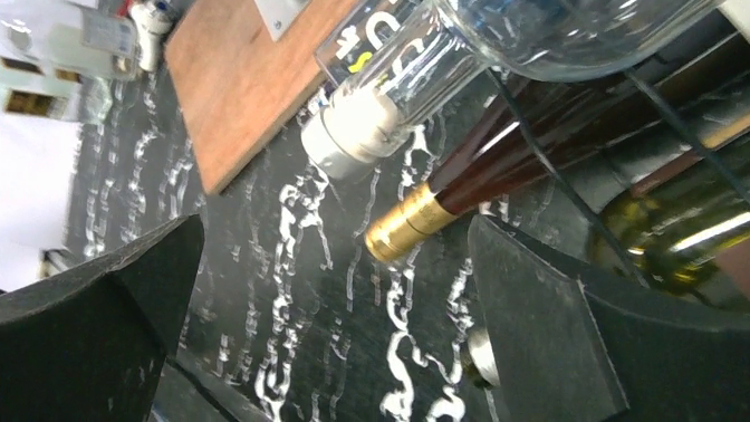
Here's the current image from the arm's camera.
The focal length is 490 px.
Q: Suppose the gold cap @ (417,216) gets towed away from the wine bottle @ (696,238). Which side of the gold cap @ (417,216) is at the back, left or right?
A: right
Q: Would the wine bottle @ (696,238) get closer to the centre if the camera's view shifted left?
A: no
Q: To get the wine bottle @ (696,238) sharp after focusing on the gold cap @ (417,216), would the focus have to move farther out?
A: no
